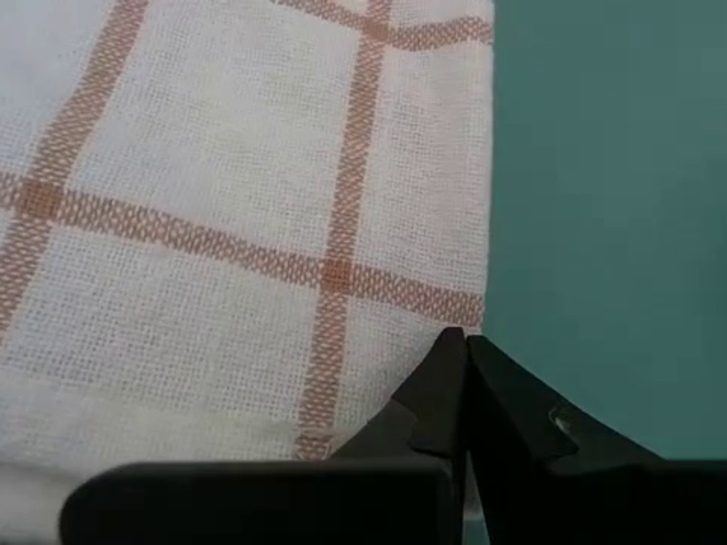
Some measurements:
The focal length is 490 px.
The depth at the point at x=246, y=289 is 0.110 meters.
From the lens, the point at x=217, y=238 is about 0.112 meters away.
The depth at the point at x=338, y=29 is 0.126 meters.
Comparing the point at x=205, y=279 with the point at x=561, y=424, the object at greater depth is the point at x=205, y=279.
